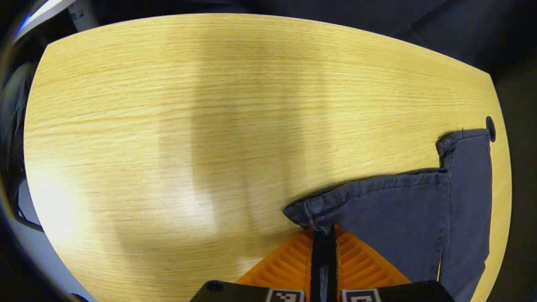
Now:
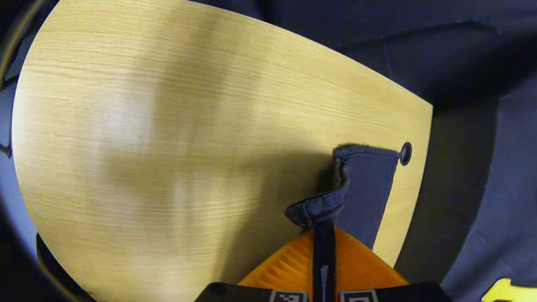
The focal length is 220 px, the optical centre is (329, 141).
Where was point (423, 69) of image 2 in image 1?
[462, 42]
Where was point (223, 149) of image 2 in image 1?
[329, 174]
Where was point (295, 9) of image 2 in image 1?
hidden
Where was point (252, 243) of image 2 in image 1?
hidden
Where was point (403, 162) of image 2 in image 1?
[492, 138]
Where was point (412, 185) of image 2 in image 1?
[505, 160]
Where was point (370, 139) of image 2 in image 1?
[461, 123]
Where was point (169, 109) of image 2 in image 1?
[244, 141]
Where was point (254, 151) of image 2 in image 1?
[364, 166]
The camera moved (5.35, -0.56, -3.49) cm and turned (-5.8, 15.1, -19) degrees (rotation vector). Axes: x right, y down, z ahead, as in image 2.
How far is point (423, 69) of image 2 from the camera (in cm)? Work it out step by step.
Same point in image 1: (462, 42)
Lens distortion: too large to triangulate
Depth ~ 58.2 cm
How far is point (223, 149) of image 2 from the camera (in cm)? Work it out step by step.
Same point in image 1: (329, 174)
Lens distortion: too large to triangulate
Depth ~ 19.7 cm
